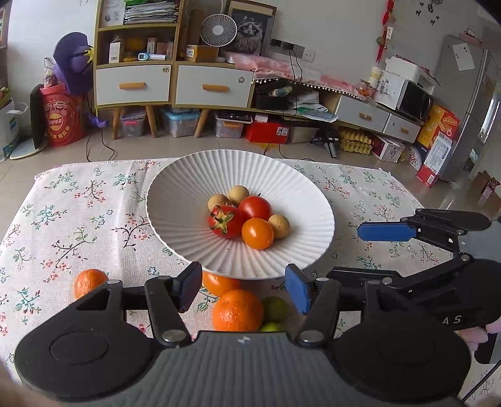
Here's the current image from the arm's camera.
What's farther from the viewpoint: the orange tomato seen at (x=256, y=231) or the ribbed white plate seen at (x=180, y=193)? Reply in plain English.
For the orange tomato seen at (x=256, y=231) versus the ribbed white plate seen at (x=180, y=193), the deeper object is the ribbed white plate.
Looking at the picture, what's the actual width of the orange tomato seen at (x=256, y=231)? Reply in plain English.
The real-world width of the orange tomato seen at (x=256, y=231) is close to 3cm.
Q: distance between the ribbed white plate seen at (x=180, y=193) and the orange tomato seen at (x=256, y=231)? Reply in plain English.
The orange tomato seen at (x=256, y=231) lies at a distance from the ribbed white plate seen at (x=180, y=193) of about 11cm.
